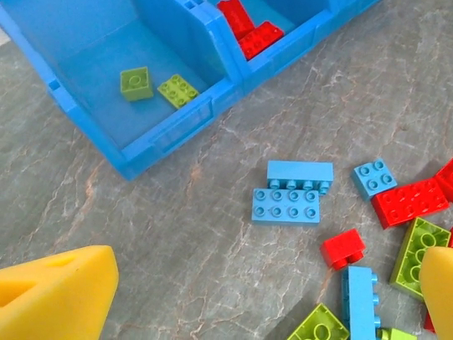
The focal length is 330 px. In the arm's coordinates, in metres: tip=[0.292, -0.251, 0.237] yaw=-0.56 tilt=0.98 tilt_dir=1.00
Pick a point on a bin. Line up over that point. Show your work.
Bin: pixel (167, 131)
Spot straight below the gripper: (266, 308)
Offset right in the picture ≈ -0.095 m
Offset up in the picture ≈ 0.150 m
Picture right, in the arm's axes = (cos(yaw), sin(yaw)) = (cos(-0.56), sin(-0.56)) = (0.847, -0.531)
Picture up, in the arm's axes = (-sin(yaw), cos(yaw)) = (0.531, 0.847)
Move = offset right · picture right + offset up · picture up = -0.095 · (0.847, -0.531) + 0.150 · (0.531, 0.847) = (-0.001, 0.177) m
New position = tip + move = (0.292, -0.251) + (-0.001, 0.177) = (0.291, -0.074) m
Length of the move = √((-0.001)² + 0.177²) = 0.177 m
Lined up to begin with (within 0.02 m)? 0.177 ≥ 0.02, so no
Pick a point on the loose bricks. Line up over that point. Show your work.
Loose bricks: pixel (288, 206)
Spot straight below the gripper: (266, 308)
Offset right in the picture ≈ 0.021 m
Offset up in the picture ≈ 0.087 m
Picture right, in the arm's axes = (cos(yaw), sin(yaw)) = (cos(-0.56), sin(-0.56)) = (0.847, -0.531)
Picture up, in the arm's axes = (-sin(yaw), cos(yaw)) = (0.531, 0.847)
Move = offset right · picture right + offset up · picture up = 0.021 · (0.847, -0.531) + 0.087 · (0.531, 0.847) = (0.064, 0.063) m
New position = tip + move = (0.292, -0.251) + (0.064, 0.063) = (0.356, -0.188) m
Length of the move = √(0.064² + 0.063²) = 0.090 m
Lined up to begin with (within 0.02 m)? 0.090 ≥ 0.02, so no
